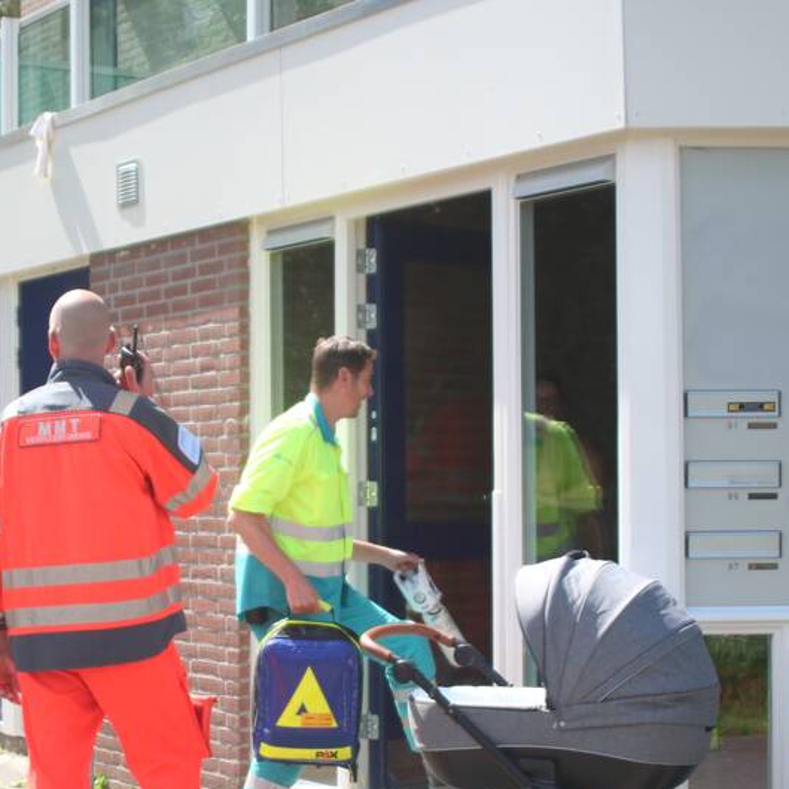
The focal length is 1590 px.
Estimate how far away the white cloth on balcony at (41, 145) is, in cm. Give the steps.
Endpoints: (44, 111), (40, 178)
Physical size ≈ 36.5 cm
Size in the image = √((44 - 40)² + (178 - 111)²) = 67 px
Depth = focal length × physical size / size in the image = 1590 × 36.5 / 67 = 866.2 cm
